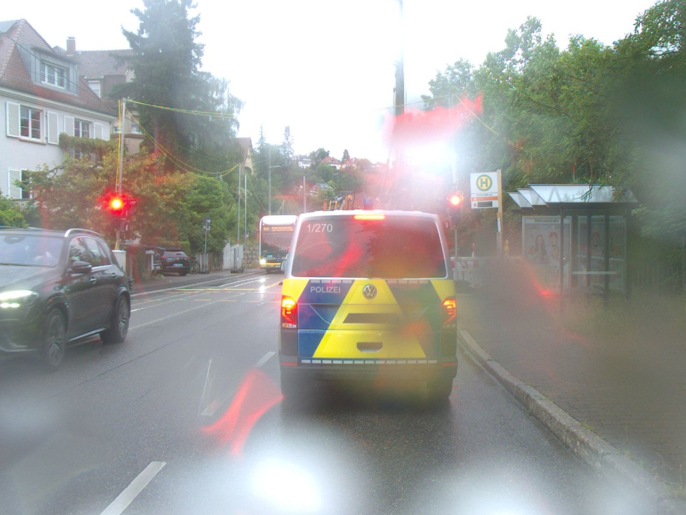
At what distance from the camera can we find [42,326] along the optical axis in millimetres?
8859

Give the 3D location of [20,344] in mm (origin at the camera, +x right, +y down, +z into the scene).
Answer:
(-3957, 1011, 8867)

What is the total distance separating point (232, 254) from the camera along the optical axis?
160 feet

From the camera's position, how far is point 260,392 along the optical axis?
790cm

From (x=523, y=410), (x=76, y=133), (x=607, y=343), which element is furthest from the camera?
(x=76, y=133)

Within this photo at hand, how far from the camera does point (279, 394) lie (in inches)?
287

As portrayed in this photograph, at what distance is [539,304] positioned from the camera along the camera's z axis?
18.0 meters

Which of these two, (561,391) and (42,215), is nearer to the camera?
(561,391)

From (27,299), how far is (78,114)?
107 feet

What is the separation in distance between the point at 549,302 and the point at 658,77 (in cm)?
670

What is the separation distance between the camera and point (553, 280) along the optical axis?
19.0m

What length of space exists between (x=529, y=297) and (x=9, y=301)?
604 inches

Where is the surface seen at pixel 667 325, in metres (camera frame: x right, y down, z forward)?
(5.40, 1.07, 11.87)

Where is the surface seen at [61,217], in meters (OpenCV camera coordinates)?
(-11.69, -1.61, 29.96)

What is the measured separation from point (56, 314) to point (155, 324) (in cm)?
583

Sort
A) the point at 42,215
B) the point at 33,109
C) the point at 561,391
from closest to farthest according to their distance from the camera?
the point at 561,391
the point at 42,215
the point at 33,109

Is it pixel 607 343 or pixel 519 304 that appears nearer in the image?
pixel 607 343

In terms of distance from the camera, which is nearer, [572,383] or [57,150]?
[572,383]

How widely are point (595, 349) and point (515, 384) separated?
3.12 metres

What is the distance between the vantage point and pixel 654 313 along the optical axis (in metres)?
12.3

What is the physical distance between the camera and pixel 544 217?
1892 centimetres

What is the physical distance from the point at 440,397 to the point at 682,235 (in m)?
14.1

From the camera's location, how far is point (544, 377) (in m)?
8.44
